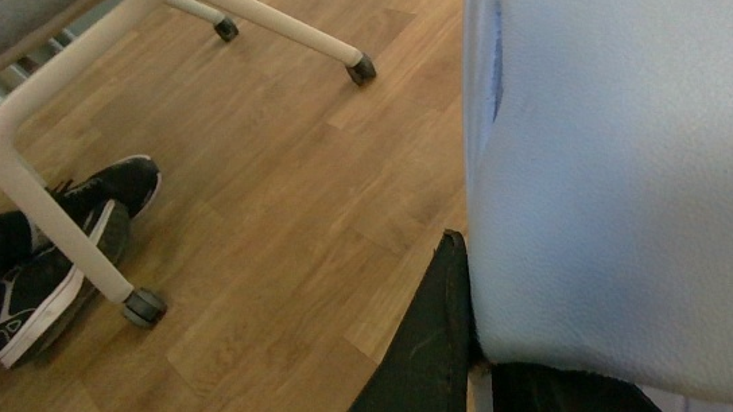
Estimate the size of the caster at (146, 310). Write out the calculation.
Actual span ≈ 5.2 cm
Edge pixels: (130, 295), (157, 321)
Apparent span = sqrt((157 - 130)^2 + (321 - 295)^2) = 37 px
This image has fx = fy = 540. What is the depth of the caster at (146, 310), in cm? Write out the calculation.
Distance = focal length * actual span / apparent span = 540 * 5.2 / 37 = 75.9 cm
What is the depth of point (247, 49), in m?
1.18
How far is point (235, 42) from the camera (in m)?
1.22
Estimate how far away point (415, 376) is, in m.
0.06
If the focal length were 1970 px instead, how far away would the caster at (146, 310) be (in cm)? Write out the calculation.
Distance = focal length * actual span / apparent span = 1970 * 5.2 / 37 = 276.9 cm
